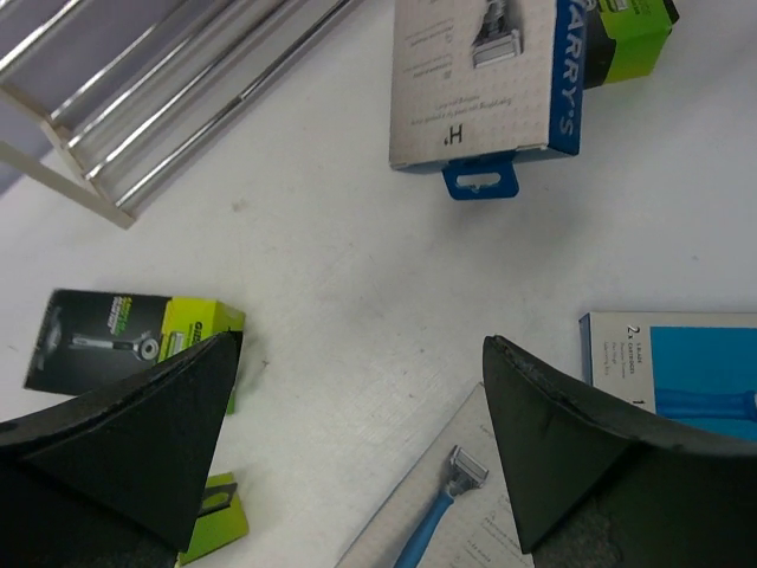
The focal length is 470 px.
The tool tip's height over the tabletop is 10.2 inches.
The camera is 15.8 inches above the tabletop.
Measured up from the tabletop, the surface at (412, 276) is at 0.0 inches.
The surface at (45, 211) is 0.0 inches above the tabletop.
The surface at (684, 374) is 1.4 inches above the tabletop.
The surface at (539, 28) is 8.2 inches above the tabletop.
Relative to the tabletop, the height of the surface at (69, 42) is 2.8 inches.
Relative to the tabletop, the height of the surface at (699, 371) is 1.4 inches.
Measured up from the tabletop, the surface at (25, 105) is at 2.4 inches.
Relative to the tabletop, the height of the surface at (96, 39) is 2.2 inches.
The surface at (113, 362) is 2.1 inches above the tabletop.
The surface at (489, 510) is 1.4 inches above the tabletop.
